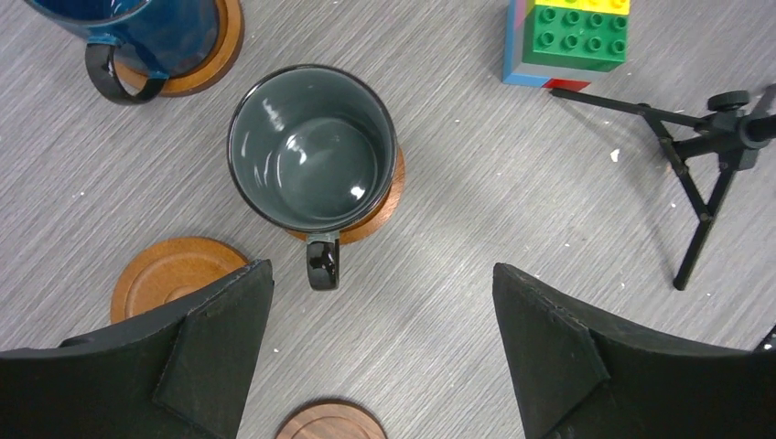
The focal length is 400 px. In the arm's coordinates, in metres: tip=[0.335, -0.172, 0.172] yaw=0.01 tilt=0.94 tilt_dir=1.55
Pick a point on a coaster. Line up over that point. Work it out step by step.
Coaster: at (181, 264)
Going straight down, the gripper lands at: (376, 259)
Offset right in the picture ≈ -0.142 m
Offset up in the picture ≈ -0.004 m
Picture right, in the arm's axes = (cos(yaw), sin(yaw)) = (cos(0.01), sin(0.01)) = (1.000, 0.010)
Picture up, in the arm's axes = (-sin(yaw), cos(yaw)) = (-0.010, 1.000)
Move = offset right * picture right + offset up * picture up = -0.142 * (1.000, 0.010) + (-0.004) * (-0.010, 1.000) = (-0.142, -0.005) m
Goal = tip + move = (0.335, -0.172) + (-0.142, -0.005) = (0.193, -0.177) m
Distance to move = sqrt((-0.142)^2 + (-0.005)^2) = 0.142 m
Lined up already (within 0.02 m)? 0.142 >= 0.02, so no
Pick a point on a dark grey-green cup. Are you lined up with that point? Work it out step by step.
Dark grey-green cup: at (314, 148)
Going straight down, the gripper lands at: (376, 259)
Offset right in the picture ≈ -0.046 m
Offset up in the picture ≈ 0.081 m
Picture right, in the arm's axes = (cos(yaw), sin(yaw)) = (cos(0.01), sin(0.01)) = (1.000, 0.010)
Picture up, in the arm's axes = (-sin(yaw), cos(yaw)) = (-0.010, 1.000)
Move = offset right * picture right + offset up * picture up = -0.046 * (1.000, 0.010) + 0.081 * (-0.010, 1.000) = (-0.047, 0.081) m
Goal = tip + move = (0.335, -0.172) + (-0.047, 0.081) = (0.288, -0.091) m
Distance to move = sqrt((-0.047)^2 + 0.081^2) = 0.094 m
Lined up (within 0.02 m)? 0.094 >= 0.02, so no
